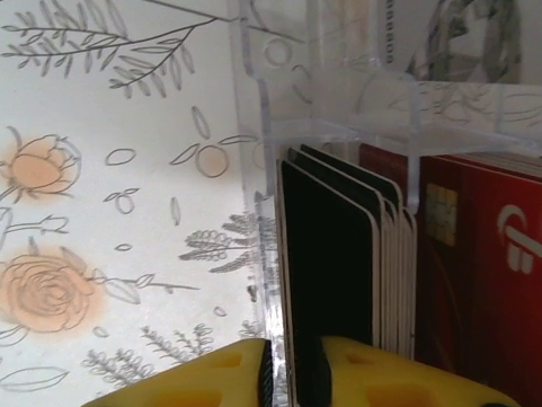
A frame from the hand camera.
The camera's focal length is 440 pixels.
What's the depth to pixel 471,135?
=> 12.4 centimeters
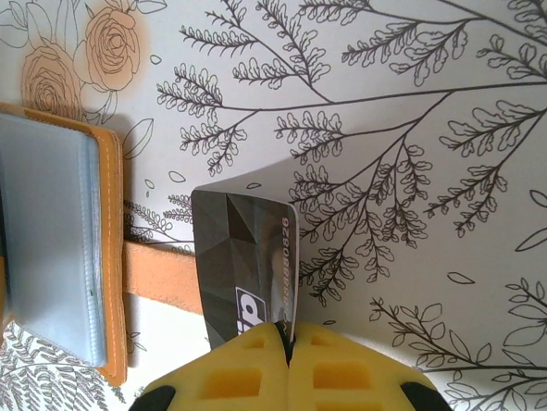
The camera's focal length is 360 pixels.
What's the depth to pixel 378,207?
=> 8.8 centimeters
